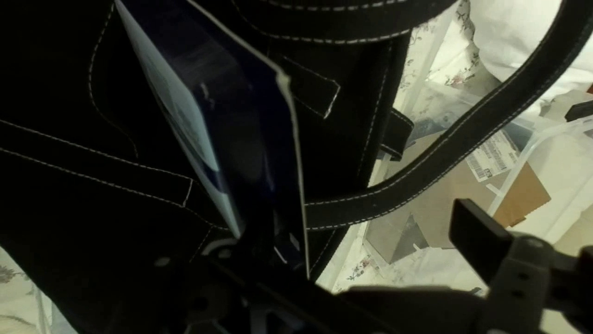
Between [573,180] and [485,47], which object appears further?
[573,180]

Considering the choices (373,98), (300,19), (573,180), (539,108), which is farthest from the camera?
(573,180)

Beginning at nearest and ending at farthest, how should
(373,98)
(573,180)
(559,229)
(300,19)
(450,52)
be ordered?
(300,19) → (373,98) → (450,52) → (573,180) → (559,229)

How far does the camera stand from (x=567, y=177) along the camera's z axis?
0.756m

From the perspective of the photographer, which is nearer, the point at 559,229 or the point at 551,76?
the point at 551,76

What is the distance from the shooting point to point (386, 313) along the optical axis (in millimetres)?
86

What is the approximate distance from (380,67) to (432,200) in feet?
1.735

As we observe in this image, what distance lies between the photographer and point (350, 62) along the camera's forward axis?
0.205 m

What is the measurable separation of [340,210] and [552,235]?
1.014 meters

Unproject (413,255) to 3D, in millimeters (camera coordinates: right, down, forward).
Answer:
(278, 210, 831)

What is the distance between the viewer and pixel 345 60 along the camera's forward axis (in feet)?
0.676

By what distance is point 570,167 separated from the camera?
74.5 centimetres

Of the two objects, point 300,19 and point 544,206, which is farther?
point 544,206

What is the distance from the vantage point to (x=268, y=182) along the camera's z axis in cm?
14.5

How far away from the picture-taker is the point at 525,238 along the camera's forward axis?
11.9 centimetres

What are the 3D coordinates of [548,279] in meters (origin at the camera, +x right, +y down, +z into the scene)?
(0.067, 0.029, 0.091)

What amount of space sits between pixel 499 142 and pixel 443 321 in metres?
0.672

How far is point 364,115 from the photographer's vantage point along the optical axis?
212mm

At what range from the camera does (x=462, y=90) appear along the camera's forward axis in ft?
2.104

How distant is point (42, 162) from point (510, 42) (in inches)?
22.75

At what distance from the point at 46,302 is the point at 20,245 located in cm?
29.3

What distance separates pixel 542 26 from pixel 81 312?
2.001ft

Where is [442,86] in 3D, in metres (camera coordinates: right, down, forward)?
(0.269, -0.156, 0.639)
